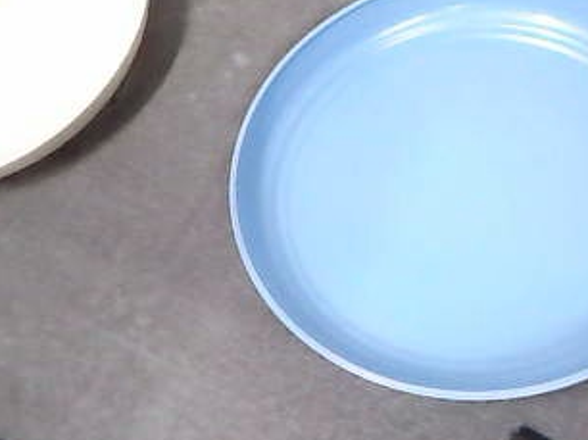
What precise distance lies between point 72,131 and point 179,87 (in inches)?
2.37

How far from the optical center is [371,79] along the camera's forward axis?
40.6 cm

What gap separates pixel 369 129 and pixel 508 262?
8.8cm

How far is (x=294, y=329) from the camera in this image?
349 millimetres

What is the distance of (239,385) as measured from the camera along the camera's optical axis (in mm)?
361

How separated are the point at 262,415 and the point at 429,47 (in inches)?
7.32

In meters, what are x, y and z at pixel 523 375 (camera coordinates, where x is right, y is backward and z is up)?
(0.087, -0.330, -0.059)

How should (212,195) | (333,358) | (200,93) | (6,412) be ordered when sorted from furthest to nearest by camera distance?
(200,93) > (212,195) > (6,412) > (333,358)

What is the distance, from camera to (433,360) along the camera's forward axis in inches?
13.57

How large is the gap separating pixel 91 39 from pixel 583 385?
0.290 metres

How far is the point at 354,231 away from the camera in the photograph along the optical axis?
377 mm

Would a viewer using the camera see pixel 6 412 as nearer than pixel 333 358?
No

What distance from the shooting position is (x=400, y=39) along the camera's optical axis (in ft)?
1.346

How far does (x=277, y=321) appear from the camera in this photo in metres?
0.371

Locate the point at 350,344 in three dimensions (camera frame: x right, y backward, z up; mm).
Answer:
(23, -349, -51)

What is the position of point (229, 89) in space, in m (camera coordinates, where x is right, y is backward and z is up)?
(-0.032, -0.430, 0.065)

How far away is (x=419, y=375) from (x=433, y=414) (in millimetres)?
17

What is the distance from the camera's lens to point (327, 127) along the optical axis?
40.0 centimetres

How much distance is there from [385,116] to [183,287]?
0.120 metres

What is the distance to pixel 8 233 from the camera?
1.377ft

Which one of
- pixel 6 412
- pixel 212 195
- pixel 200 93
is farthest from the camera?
pixel 200 93

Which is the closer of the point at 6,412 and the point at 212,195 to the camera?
the point at 6,412

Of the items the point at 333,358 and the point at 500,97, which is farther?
the point at 500,97
